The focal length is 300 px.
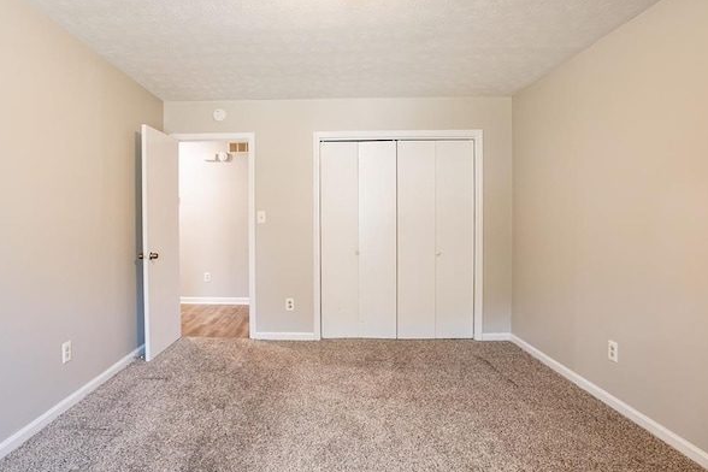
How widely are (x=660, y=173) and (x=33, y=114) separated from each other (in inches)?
129

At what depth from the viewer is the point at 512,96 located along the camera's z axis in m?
2.75

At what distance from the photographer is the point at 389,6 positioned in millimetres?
1559

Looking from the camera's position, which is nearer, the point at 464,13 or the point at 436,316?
the point at 464,13

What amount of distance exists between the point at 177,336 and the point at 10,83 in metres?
2.18

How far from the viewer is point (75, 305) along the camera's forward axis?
75.2 inches

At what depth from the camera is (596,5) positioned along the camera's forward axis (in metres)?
1.54

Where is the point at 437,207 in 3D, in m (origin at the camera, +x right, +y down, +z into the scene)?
(0.79, -0.27, 2.84)

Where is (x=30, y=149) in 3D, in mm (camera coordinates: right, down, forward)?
(-1689, -451, 1609)

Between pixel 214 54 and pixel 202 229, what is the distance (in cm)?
272

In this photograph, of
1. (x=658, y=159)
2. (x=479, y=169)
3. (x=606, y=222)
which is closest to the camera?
(x=658, y=159)

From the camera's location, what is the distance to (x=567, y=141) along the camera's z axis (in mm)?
2134

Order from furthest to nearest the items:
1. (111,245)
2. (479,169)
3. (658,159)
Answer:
1. (479,169)
2. (111,245)
3. (658,159)

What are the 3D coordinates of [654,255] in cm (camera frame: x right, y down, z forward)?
(157, 10, 157)

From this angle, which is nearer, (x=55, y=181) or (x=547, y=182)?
(x=55, y=181)

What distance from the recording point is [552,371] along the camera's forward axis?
2.27 metres

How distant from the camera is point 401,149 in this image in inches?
112

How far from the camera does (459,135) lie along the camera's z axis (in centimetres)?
279

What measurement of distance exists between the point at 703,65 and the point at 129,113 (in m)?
3.51

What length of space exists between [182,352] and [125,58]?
2.27 meters

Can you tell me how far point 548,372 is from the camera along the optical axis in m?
2.25

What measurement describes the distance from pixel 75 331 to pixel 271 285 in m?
1.37
